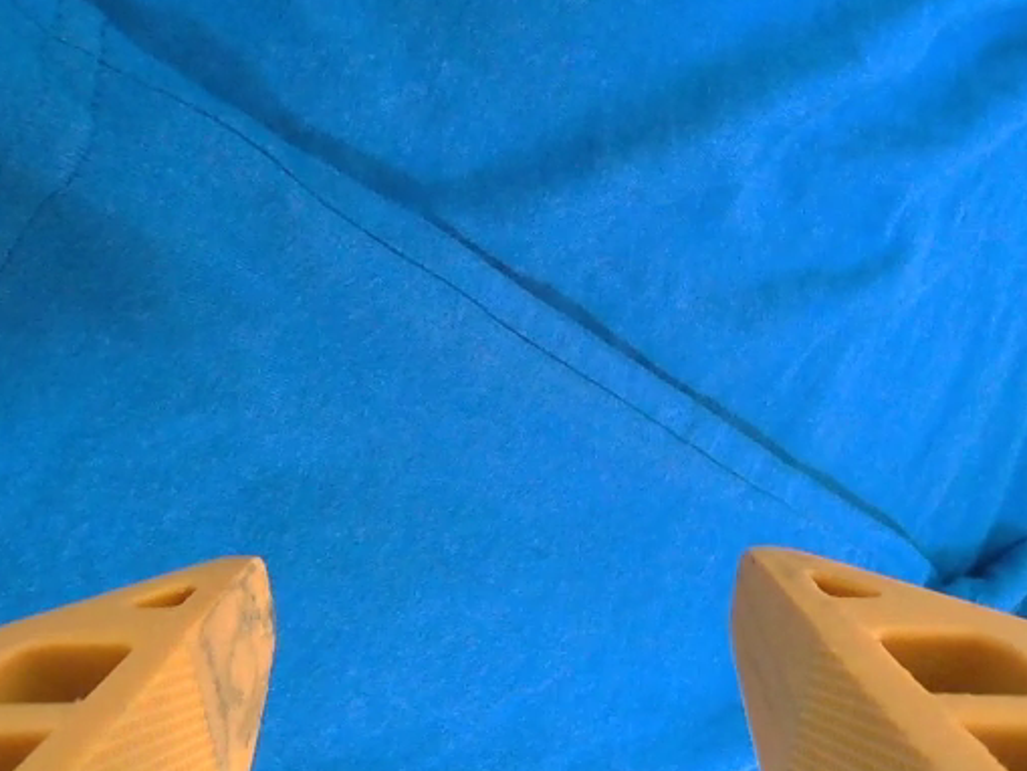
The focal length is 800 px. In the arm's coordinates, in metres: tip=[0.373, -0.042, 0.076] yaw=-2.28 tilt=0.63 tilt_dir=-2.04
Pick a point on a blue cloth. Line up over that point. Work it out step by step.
Blue cloth: pixel (487, 221)
Where the gripper would land: (299, 409)
Error right in the image ≈ 0.041 m
Error up in the image ≈ 0.030 m
Image right, in the arm's axes = (cos(yaw), sin(yaw)) = (cos(-2.28), sin(-2.28)) = (-0.651, -0.759)
Image up, in the arm's axes = (-sin(yaw), cos(yaw)) = (0.759, -0.651)
Move = error right · image right + error up · image up = 0.041 · (-0.651, -0.759) + 0.030 · (0.759, -0.651) = (-0.004, -0.051) m
Target = tip + move = (0.373, -0.042) + (-0.004, -0.051) = (0.369, -0.093) m
Length of the move = √((-0.004)² + (-0.051)²) = 0.051 m
Lined up already (within 0.02 m)? 0.051 ≥ 0.02, so no
